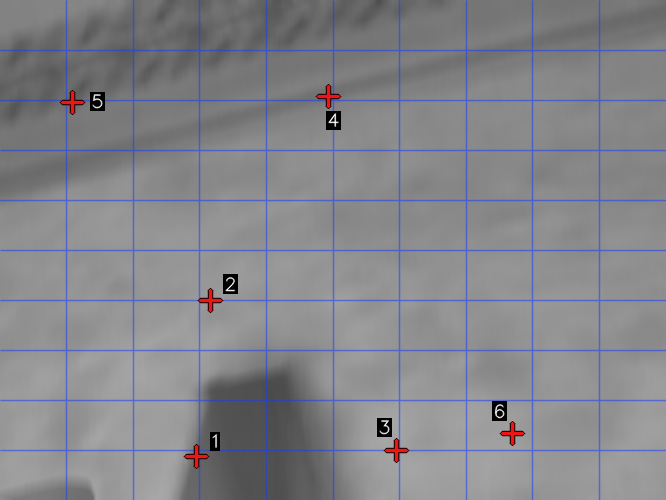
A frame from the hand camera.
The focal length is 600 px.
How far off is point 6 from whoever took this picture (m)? It's roughly 0.313 meters from the lens.
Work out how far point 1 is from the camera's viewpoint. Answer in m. That's 0.334 meters.
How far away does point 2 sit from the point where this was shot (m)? Its depth is about 0.411 meters.
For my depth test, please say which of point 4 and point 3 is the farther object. Point 4 is the more distant one.
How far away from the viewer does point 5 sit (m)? The camera is 0.516 meters from point 5.
